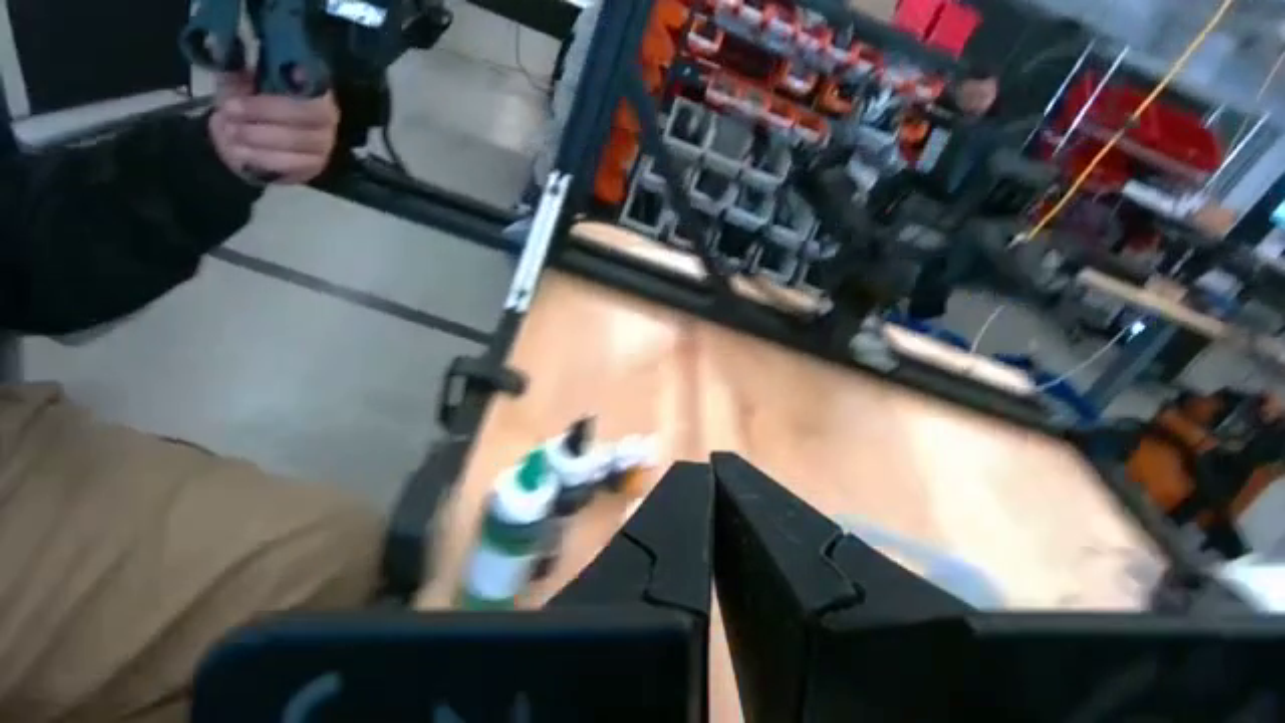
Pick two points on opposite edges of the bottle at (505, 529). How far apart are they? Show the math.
Actual span ≈ 3.2 cm
Edges: (482, 522), (541, 542)
Apparent span = √((541 − 482)² + (542 − 522)²) = 62 px
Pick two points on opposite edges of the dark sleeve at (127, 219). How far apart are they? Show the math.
Actual span ≈ 14.9 cm
Edges: (125, 133), (131, 312)
Apparent span = √((131 − 125)² + (312 − 133)²) = 179 px
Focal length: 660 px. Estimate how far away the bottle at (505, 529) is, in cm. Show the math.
Distance = focal length × actual span / apparent span = 660 × 3.2 / 62 = 34.1 cm
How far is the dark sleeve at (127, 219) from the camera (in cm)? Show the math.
Distance = focal length × actual span / apparent span = 660 × 14.9 / 179 = 54.9 cm
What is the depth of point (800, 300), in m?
0.866
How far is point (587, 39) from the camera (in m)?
0.621
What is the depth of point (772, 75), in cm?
213.8
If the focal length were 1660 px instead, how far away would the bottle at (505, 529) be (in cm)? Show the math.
Distance = focal length × actual span / apparent span = 1660 × 3.2 / 62 = 85.7 cm
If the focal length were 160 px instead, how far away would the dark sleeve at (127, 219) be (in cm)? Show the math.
Distance = focal length × actual span / apparent span = 160 × 14.9 / 179 = 13.3 cm
